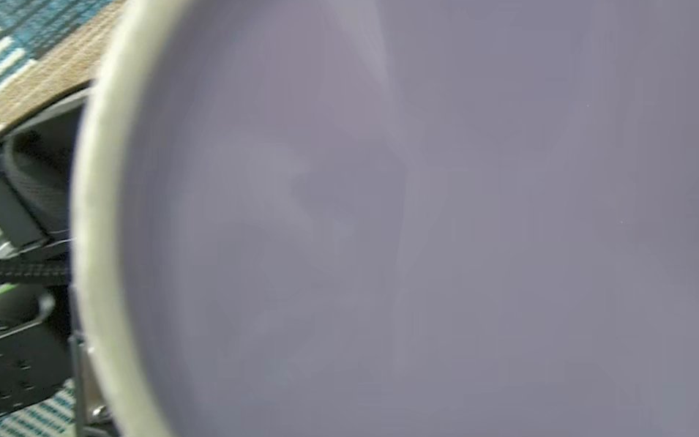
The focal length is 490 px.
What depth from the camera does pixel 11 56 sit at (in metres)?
0.628

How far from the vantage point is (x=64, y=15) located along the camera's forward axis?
624 millimetres

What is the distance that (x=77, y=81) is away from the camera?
64.3 centimetres

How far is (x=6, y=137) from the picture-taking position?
0.893ft
